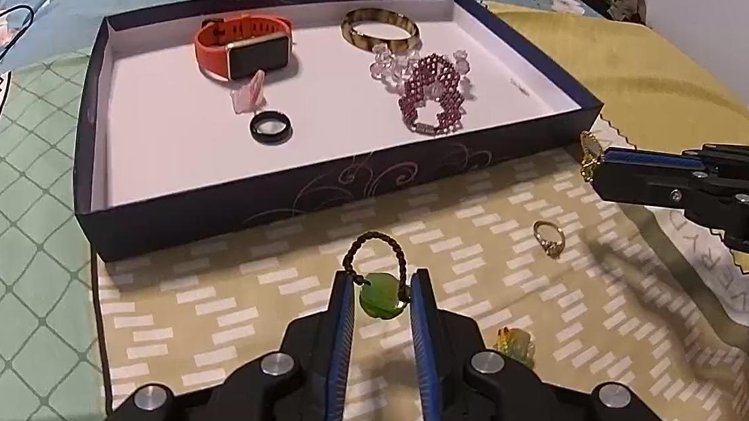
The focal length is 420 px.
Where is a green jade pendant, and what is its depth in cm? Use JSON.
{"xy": [380, 302], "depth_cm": 12.8}
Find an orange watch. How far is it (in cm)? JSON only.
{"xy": [240, 47], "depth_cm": 23.3}
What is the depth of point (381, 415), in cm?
13.1
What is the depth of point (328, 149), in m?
0.22
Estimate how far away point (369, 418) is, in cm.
12.9
